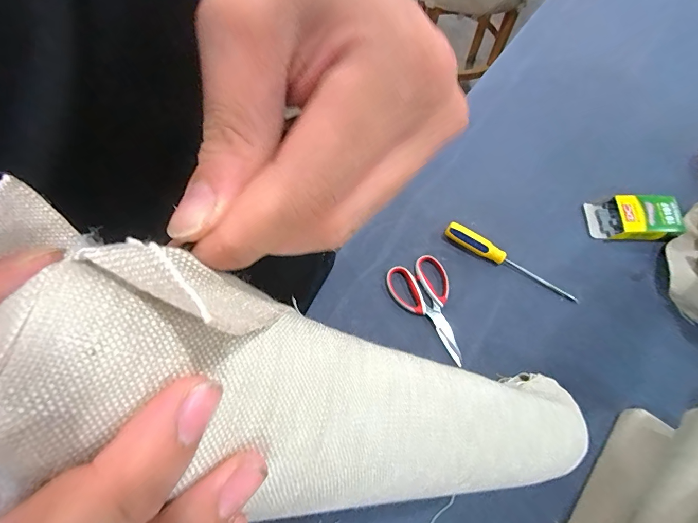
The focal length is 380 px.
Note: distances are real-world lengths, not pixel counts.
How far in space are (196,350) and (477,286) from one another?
2.075 feet

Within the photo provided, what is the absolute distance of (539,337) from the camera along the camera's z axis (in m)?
0.63

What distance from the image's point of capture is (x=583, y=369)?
610mm

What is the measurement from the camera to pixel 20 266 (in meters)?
0.10

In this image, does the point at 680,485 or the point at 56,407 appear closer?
the point at 56,407

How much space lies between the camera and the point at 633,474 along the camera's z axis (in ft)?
1.60

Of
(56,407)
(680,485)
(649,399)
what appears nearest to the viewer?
(56,407)

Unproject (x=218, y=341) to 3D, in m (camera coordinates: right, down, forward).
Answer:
(-0.036, 0.022, 0.105)

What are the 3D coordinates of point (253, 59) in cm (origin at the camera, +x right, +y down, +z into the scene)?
(-2.7, -5.8, 10.9)

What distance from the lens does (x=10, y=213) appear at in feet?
0.40

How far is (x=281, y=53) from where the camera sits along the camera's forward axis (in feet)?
0.36

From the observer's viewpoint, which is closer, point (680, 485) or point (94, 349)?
point (94, 349)

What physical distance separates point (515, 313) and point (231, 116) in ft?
2.10

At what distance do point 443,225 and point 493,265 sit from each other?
11.7 centimetres

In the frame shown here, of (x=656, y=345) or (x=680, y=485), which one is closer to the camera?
(x=680, y=485)

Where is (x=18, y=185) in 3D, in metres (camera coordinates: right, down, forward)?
(-0.104, -0.024, 0.120)

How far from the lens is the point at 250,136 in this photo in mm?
111

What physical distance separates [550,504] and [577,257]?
0.41 meters

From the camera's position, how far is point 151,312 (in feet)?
0.31

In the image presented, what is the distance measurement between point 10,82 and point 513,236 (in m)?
0.72

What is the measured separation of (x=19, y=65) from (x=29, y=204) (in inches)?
2.80

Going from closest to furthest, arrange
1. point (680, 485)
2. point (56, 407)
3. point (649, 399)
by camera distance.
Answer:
point (56, 407)
point (680, 485)
point (649, 399)

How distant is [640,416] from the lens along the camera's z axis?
551 millimetres
